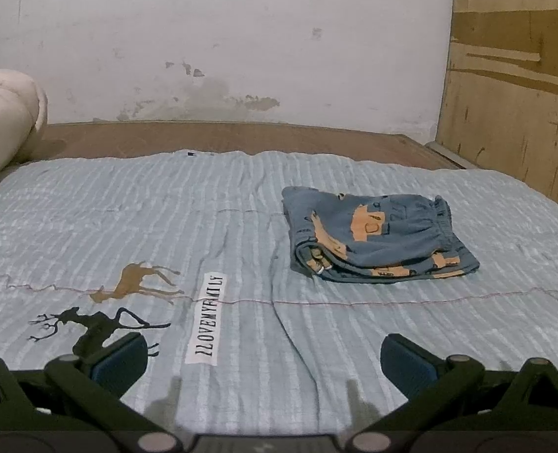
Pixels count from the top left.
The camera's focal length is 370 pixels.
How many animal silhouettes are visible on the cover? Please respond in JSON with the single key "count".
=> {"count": 2}
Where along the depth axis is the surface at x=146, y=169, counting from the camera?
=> 65 centimetres
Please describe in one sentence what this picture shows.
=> The picture shows a folded piece of fabric lying on a pale, striped cover in front of a worn wall, with parts of a dark gripper visible along the lower edge.
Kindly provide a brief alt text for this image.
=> A folded cloth item rests on a covered bed-like surface, viewed from above a gripper.
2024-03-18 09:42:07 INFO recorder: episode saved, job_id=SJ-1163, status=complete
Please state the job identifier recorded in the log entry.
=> The job identifier recorded is SJ-1163.
